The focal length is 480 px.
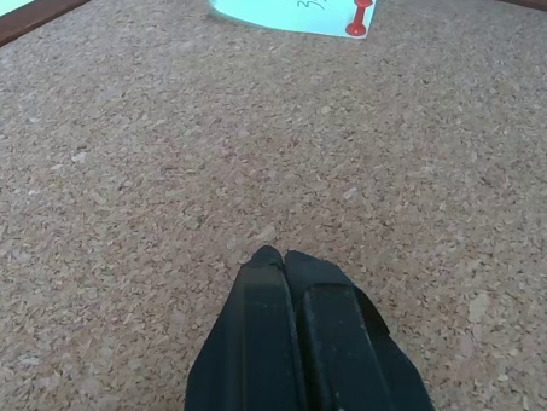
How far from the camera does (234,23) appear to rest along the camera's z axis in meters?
0.193

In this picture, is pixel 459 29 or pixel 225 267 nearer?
pixel 225 267

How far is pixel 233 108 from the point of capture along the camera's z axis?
154 millimetres

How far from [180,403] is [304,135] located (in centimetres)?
8.5

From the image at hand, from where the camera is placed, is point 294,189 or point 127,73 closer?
point 294,189

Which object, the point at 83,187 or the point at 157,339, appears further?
the point at 83,187

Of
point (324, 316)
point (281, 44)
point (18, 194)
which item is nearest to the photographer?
point (324, 316)

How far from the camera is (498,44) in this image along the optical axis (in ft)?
0.588

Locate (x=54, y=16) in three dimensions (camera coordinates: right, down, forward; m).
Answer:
(-0.094, -0.081, 0.202)

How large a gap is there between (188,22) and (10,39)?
0.073 m

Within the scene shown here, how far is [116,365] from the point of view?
0.313 ft

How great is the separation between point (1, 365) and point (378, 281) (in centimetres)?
8.4

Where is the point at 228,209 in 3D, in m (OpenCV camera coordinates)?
(-0.012, 0.001, 0.125)

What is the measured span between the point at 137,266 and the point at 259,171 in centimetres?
4.4

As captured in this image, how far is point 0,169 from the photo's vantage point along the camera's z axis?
0.135 metres

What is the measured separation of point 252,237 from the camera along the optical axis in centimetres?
11.8

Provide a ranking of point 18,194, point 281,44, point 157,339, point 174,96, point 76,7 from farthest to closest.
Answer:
point 76,7 > point 281,44 > point 174,96 > point 18,194 > point 157,339

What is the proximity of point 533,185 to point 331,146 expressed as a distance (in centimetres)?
5.5

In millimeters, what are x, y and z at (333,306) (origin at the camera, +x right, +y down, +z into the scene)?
(9, 15, 73)

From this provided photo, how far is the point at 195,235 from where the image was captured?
11.9 cm

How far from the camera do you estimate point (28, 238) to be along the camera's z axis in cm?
11.7

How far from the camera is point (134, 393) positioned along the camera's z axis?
0.300 feet

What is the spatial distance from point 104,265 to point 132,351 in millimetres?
24
